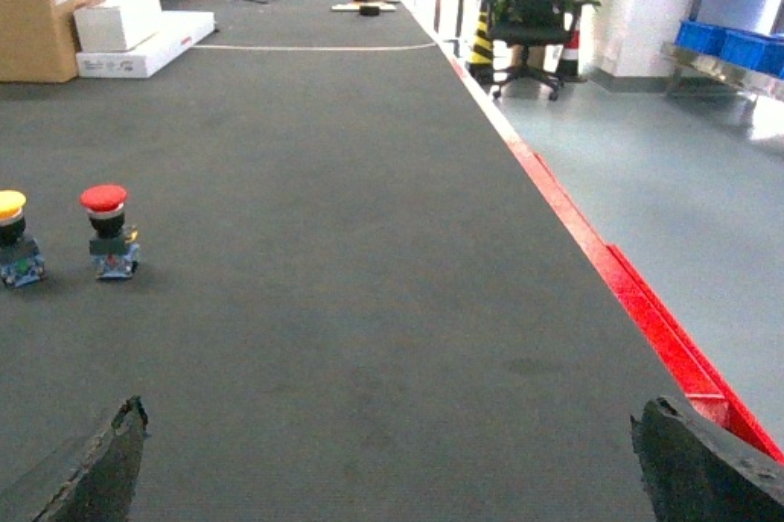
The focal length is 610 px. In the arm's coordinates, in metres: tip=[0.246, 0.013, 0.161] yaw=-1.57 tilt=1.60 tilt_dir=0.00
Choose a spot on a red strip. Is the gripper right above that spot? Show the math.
Red strip: at (704, 385)
Spot straight below the gripper: below the picture
Error right in the picture ≈ 0.257 m
Error up in the picture ≈ 0.271 m
Picture right, in the arm's axes = (cos(yaw), sin(yaw)) = (cos(-1.57), sin(-1.57)) = (0.001, -1.000)
Picture up, in the arm's axes = (-sin(yaw), cos(yaw)) = (1.000, 0.001)
Move = error right * picture right + error up * picture up = 0.257 * (0.001, -1.000) + 0.271 * (1.000, 0.001) = (0.271, -0.257) m
Target = tip + move = (0.246, 0.013) + (0.271, -0.257) = (0.517, -0.244) m
Length of the move = sqrt(0.271^2 + (-0.257)^2) = 0.373 m
Lined up (within 0.02 m)? 0.373 >= 0.02, so no
